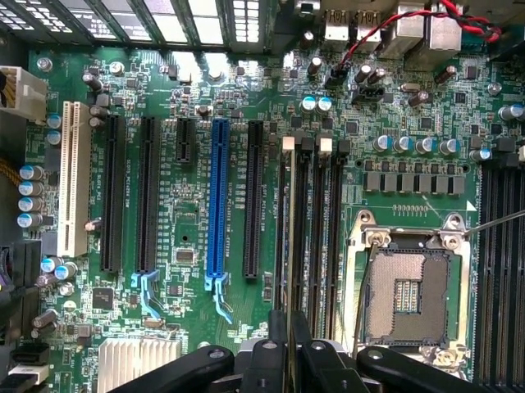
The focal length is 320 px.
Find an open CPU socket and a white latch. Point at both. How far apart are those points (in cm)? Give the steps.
Open CPU socket: pixel (407, 286), depth ≈ 19.4 cm
White latch: pixel (289, 145), depth ≈ 17.5 cm
Offset in the image plane ≈ 11.0 cm
Depth offset = 19.4 - 17.5 = 1.9 cm
Distance = sqrt(offset in the image plane^2 + depth offset^2) = sqrt(11.0^2 + 1.9^2) = 11.2 cm
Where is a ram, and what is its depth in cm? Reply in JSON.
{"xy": [289, 238], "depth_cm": 19.1}
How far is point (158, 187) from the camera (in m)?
0.192
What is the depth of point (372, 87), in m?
0.188
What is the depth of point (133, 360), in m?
0.185
